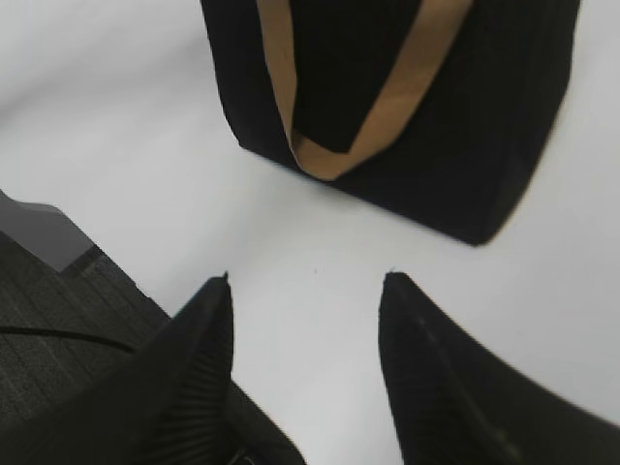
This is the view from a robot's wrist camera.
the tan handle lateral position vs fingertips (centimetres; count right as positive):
+7.6
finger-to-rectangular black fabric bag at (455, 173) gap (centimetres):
23.4
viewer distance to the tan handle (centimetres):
26.1
